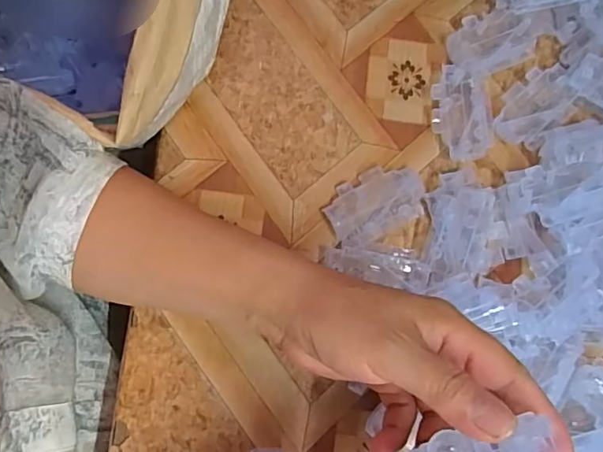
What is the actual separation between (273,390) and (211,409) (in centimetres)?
4.0

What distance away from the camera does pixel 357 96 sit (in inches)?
15.05

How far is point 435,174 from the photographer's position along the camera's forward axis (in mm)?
374

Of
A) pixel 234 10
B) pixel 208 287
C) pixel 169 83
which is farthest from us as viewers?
pixel 234 10

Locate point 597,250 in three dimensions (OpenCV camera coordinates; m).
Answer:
(0.191, 0.016, 0.340)

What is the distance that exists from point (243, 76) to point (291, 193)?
91 mm

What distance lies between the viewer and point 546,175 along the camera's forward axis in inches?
14.13

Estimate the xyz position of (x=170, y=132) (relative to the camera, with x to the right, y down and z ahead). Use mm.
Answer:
(-89, -64, 360)

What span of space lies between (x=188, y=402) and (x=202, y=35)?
0.230 metres

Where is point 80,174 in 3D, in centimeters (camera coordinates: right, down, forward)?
(-12.7, -3.0, 30.2)

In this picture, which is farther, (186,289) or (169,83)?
(169,83)

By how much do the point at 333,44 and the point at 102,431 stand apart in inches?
12.66

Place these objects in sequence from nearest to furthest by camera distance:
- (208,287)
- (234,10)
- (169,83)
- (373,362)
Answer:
1. (373,362)
2. (208,287)
3. (169,83)
4. (234,10)

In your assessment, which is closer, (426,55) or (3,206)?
(3,206)

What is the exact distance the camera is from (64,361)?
13.07 inches

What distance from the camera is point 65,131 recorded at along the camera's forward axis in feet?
0.977

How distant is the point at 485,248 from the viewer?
0.351 metres

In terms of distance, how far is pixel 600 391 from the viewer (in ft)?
1.089

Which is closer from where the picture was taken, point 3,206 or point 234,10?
point 3,206

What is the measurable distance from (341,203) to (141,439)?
0.195 metres

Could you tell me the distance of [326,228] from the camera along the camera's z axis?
1.175 feet

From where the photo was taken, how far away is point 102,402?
1.207 feet

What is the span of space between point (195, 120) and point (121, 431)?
0.207 meters
